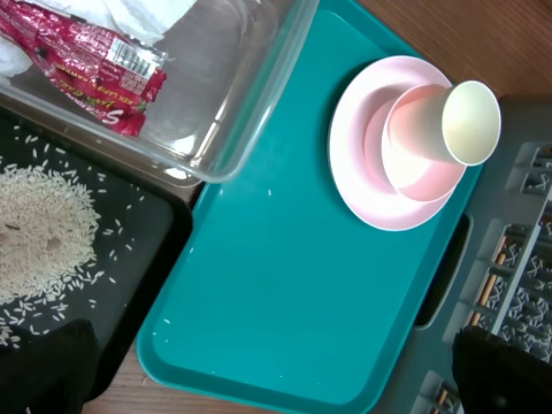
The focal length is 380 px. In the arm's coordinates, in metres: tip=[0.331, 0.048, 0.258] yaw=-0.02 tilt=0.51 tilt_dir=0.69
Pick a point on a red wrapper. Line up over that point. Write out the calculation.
Red wrapper: pixel (100, 68)
Going straight down, the gripper lands at: (161, 209)
Gap right in the image ≈ -0.043 m
Gap up in the image ≈ 0.107 m
Image right, in the arm's axes = (cos(yaw), sin(yaw)) = (cos(-0.02), sin(-0.02)) = (1.000, -0.020)
Image up, in the arm's axes = (-sin(yaw), cos(yaw)) = (0.020, 1.000)
Move = gap right * image right + gap up * image up = -0.043 * (1.000, -0.020) + 0.107 * (0.020, 1.000) = (-0.041, 0.108) m
New position = tip + move = (0.331, 0.048) + (-0.041, 0.108) = (0.290, 0.156) m
Length of the move = sqrt((-0.041)^2 + 0.108^2) = 0.116 m
Lined up before the move (within 0.02 m)? 0.116 >= 0.02, so no
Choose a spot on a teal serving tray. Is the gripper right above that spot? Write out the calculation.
Teal serving tray: pixel (280, 321)
Going straight down, the gripper lands at: (161, 209)
Gap right in the image ≈ 0.119 m
Gap up in the image ≈ -0.127 m
Image right, in the arm's axes = (cos(yaw), sin(yaw)) = (cos(-0.02), sin(-0.02)) = (1.000, -0.020)
Image up, in the arm's axes = (-sin(yaw), cos(yaw)) = (0.020, 1.000)
Move = gap right * image right + gap up * image up = 0.119 * (1.000, -0.020) + (-0.127) * (0.020, 1.000) = (0.116, -0.129) m
New position = tip + move = (0.331, 0.048) + (0.116, -0.129) = (0.447, -0.081) m
Length of the move = sqrt(0.116^2 + (-0.129)^2) = 0.173 m
Lined up (within 0.02 m)? 0.173 >= 0.02, so no
